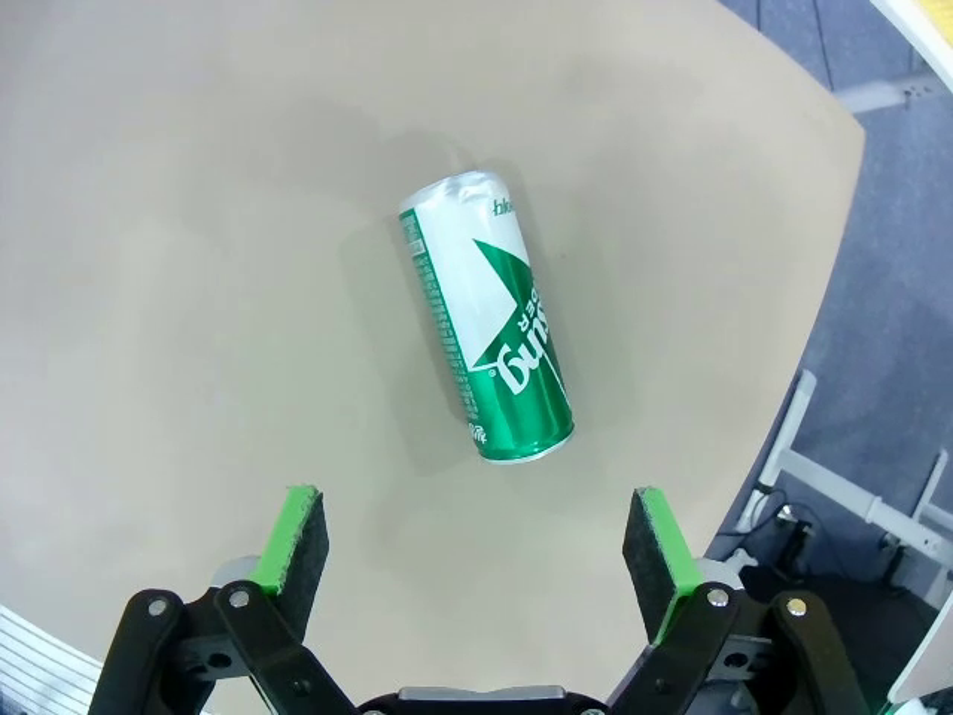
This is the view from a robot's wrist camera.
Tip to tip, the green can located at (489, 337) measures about 14 cm.
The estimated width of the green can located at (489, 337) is 5 cm.
